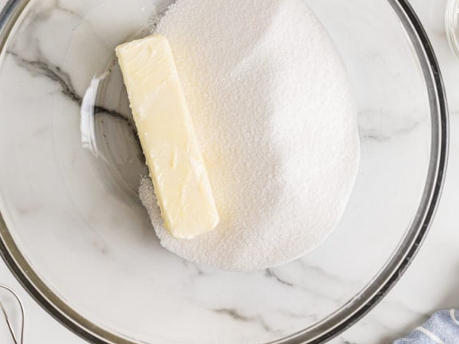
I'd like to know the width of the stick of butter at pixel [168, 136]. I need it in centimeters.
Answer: 3
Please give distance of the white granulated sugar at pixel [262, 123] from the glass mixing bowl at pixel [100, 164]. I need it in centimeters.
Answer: 11
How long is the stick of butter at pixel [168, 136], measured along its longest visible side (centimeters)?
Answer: 12
